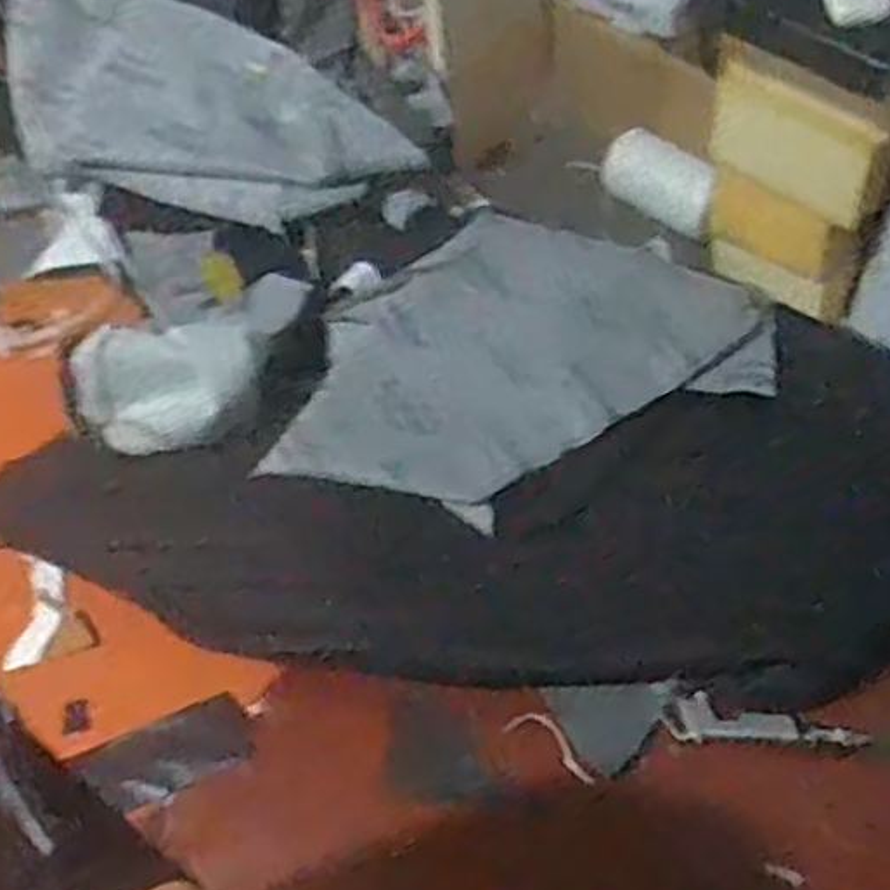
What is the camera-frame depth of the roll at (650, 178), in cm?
107.7
